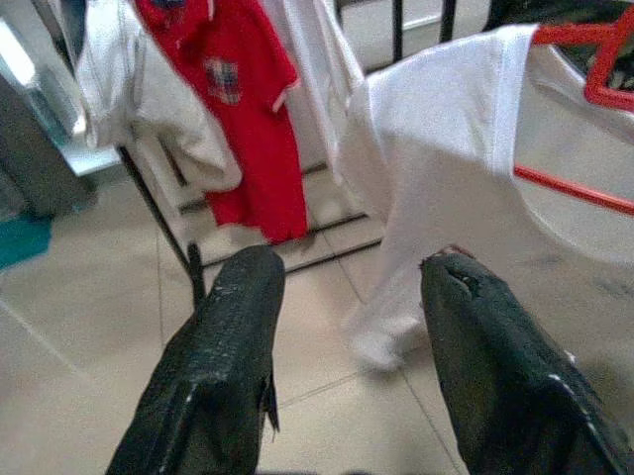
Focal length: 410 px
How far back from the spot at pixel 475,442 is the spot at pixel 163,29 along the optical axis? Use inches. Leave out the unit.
27.1

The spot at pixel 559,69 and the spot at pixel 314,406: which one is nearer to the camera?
spot at pixel 559,69

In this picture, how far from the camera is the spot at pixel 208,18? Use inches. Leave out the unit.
27.7

